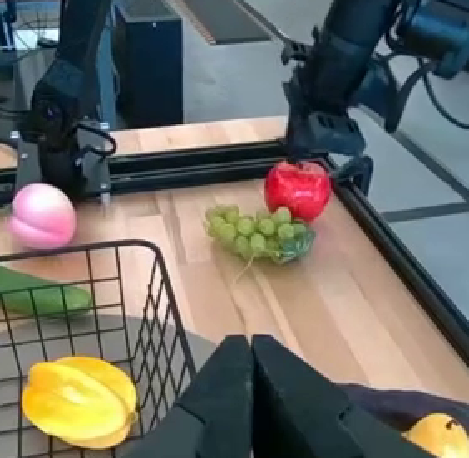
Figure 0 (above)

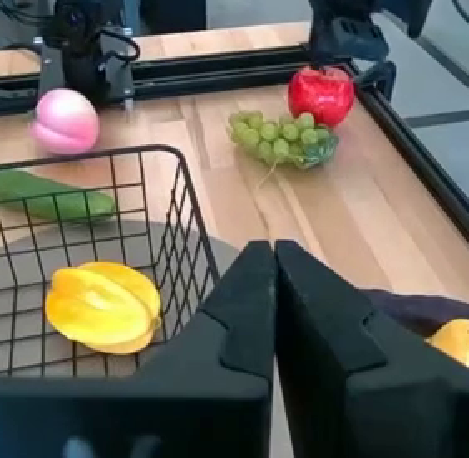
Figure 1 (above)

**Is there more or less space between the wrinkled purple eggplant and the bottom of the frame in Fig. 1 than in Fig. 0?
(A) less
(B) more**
B

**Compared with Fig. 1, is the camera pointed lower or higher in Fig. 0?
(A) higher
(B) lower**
A

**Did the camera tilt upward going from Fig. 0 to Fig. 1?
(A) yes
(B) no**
B

